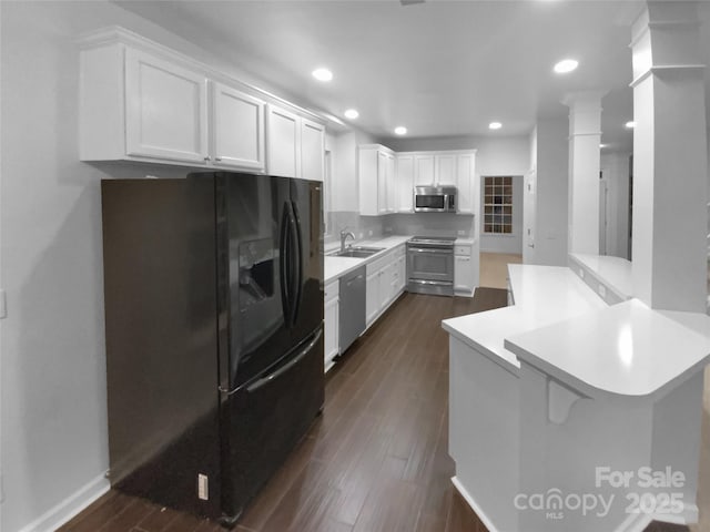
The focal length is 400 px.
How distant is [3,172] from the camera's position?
167cm

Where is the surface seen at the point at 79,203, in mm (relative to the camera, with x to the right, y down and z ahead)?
(-1366, -310, 1975)

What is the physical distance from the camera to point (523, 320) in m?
2.18

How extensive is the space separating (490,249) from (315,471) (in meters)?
10.3

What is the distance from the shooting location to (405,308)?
5.77 meters

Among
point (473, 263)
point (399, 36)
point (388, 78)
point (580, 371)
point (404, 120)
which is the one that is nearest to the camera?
point (580, 371)

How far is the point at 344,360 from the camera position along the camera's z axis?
392cm

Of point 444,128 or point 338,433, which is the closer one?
point 338,433

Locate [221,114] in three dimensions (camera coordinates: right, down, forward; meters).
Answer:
(-0.83, -0.94, 2.47)

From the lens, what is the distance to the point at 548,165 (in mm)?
5266

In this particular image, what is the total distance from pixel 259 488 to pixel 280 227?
137 centimetres

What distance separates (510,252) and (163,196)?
10.9m

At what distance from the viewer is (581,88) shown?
12.3 feet

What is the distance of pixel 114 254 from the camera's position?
6.70ft

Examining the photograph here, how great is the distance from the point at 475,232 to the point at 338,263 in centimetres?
358

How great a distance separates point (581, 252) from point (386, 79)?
253cm

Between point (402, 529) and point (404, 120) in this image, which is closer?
point (402, 529)

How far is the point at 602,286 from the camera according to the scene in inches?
109

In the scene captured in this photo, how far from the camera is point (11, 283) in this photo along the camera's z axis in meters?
1.72

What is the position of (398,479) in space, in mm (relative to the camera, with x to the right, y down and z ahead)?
(244, 1188, 2217)

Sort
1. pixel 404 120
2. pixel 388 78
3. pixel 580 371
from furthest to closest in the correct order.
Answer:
1. pixel 404 120
2. pixel 388 78
3. pixel 580 371

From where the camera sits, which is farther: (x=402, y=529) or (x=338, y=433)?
(x=338, y=433)

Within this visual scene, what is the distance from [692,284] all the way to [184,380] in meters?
2.60
